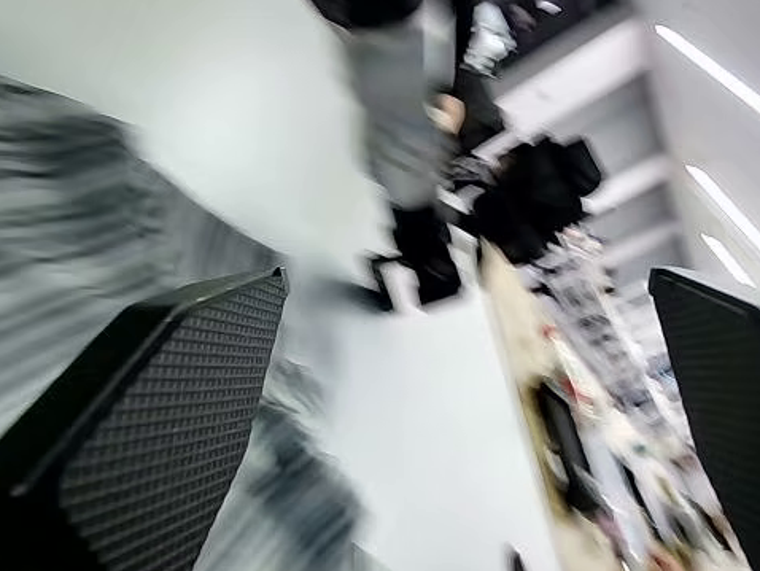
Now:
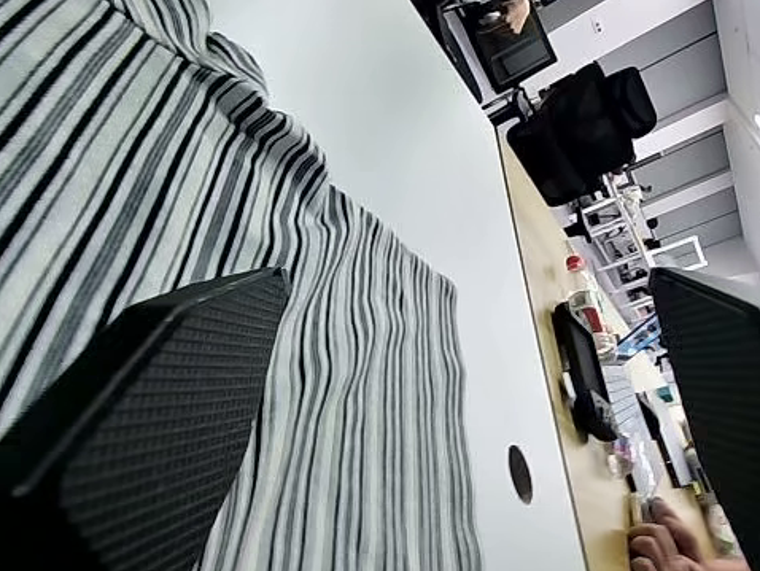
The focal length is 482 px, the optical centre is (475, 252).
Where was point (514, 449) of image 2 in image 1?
[508, 548]
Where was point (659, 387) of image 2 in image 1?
[634, 445]
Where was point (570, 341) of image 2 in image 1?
[551, 414]
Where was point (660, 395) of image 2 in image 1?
[637, 452]
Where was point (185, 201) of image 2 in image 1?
hidden
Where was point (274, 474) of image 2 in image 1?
out of view
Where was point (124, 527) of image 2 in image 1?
on the gripper
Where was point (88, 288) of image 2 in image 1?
hidden
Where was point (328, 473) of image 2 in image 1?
out of view
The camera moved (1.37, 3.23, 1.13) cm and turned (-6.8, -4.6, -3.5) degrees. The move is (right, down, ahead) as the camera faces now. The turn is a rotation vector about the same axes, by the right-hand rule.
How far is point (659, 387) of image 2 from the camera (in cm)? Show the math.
In image 1: (634, 445)
Lens distortion: small
With the camera's turn undone = (634, 445) rotated by (6.8, 4.6, 3.5) degrees = (660, 396)
Shift in y = 396 - 387 = 9 px, too small to triangulate
Depth ≈ 148.3 cm
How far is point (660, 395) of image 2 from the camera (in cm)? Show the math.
In image 1: (637, 452)
Lens distortion: small
With the camera's turn undone = (637, 452) rotated by (6.8, 4.6, 3.5) degrees = (663, 403)
Shift in y = 403 - 395 = 8 px, too small to triangulate
Depth ≈ 144.0 cm
